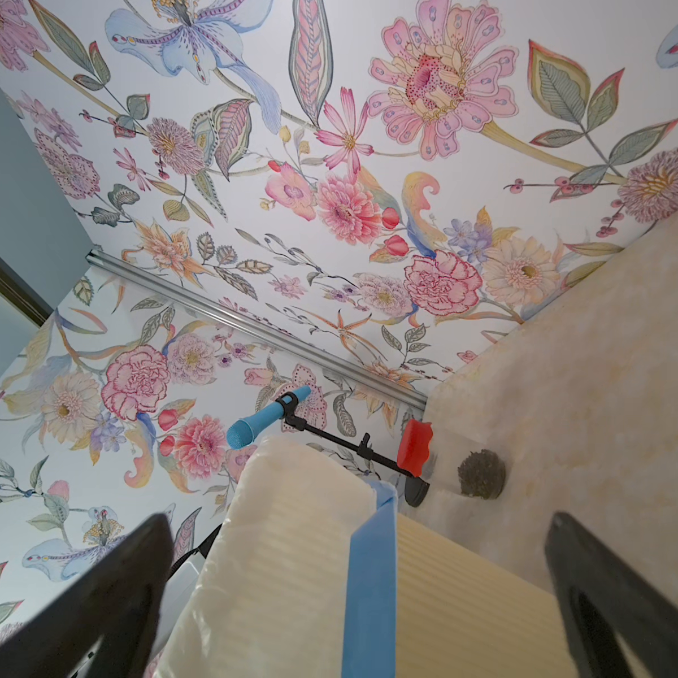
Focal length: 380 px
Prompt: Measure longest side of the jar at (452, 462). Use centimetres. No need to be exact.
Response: About 15 centimeters.

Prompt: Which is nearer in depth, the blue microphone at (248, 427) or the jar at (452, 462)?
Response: The jar.

